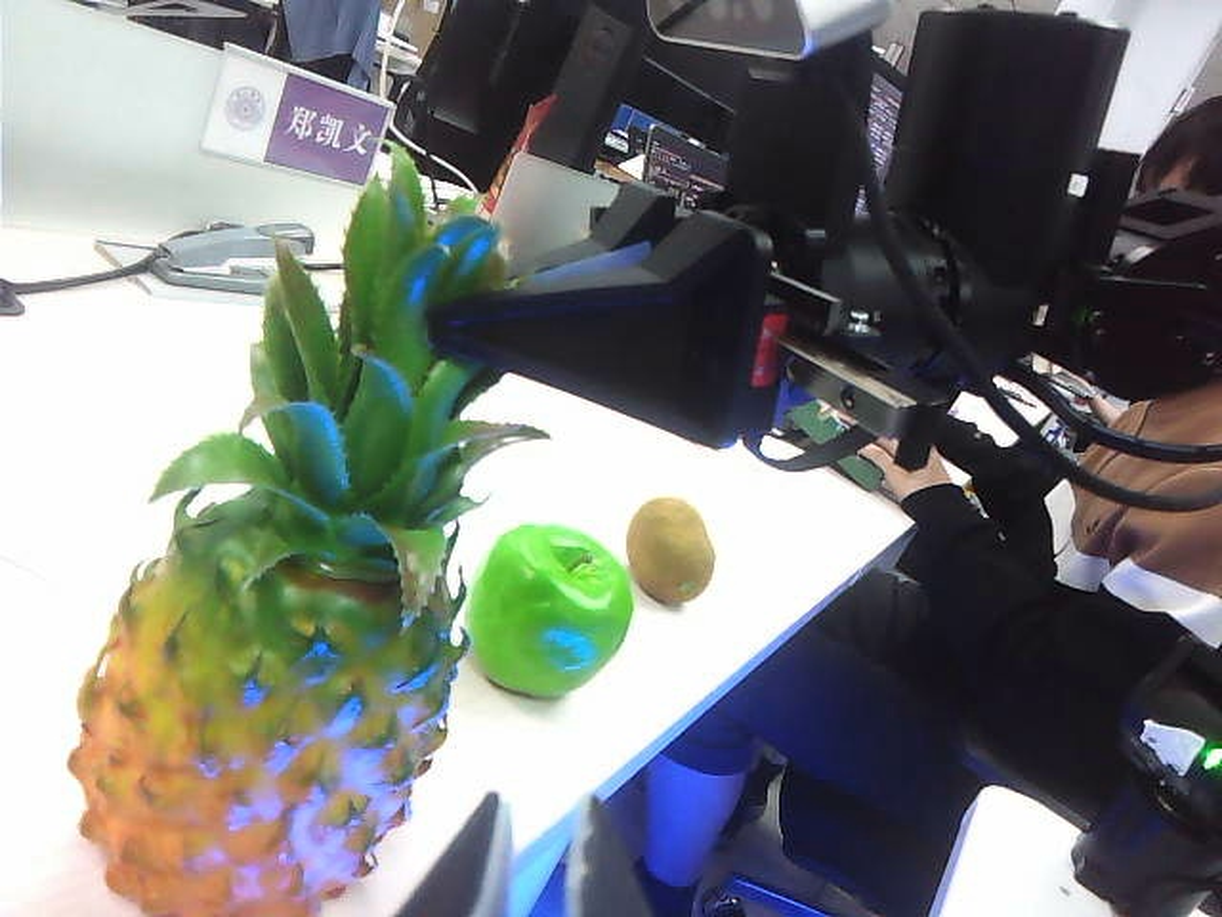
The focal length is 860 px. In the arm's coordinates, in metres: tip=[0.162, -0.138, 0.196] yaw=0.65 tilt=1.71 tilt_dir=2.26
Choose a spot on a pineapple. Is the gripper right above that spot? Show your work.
Pineapple: pixel (264, 696)
Where the gripper would land: below the image
Gap right in the image ≈ -0.055 m
Gap up in the image ≈ 0.102 m
Image right, in the arm's axes = (cos(yaw), sin(yaw)) = (cos(0.65), sin(0.65)) = (0.796, 0.605)
Image up, in the arm's axes = (-sin(yaw), cos(yaw)) = (-0.605, 0.796)
Move = gap right × image right + gap up × image up = -0.055 × (0.796, 0.605) + 0.102 × (-0.605, 0.796) = (-0.105, 0.048) m
Goal = tip + move = (0.162, -0.138) + (-0.105, 0.048) = (0.057, -0.090) m
Distance to move = √((-0.105)² + 0.048²) = 0.115 m
Lined up (within 0.02 m)? 0.115 ≥ 0.02, so no
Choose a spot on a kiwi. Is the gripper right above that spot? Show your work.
Kiwi: pixel (673, 554)
Where the gripper would land: below the image
Gap right in the image ≈ 0.093 m
Gap up in the image ≈ 0.404 m
Image right, in the arm's axes = (cos(yaw), sin(yaw)) = (cos(0.65), sin(0.65)) = (0.796, 0.605)
Image up, in the arm's axes = (-sin(yaw), cos(yaw)) = (-0.605, 0.796)
Move = gap right × image right + gap up × image up = 0.093 × (0.796, 0.605) + 0.404 × (-0.605, 0.796) = (-0.170, 0.378) m
Goal = tip + move = (0.162, -0.138) + (-0.170, 0.378) = (-0.008, 0.240) m
Distance to move = √((-0.170)² + 0.378²) = 0.414 m
Lined up (within 0.02 m)? 0.414 ≥ 0.02, so no
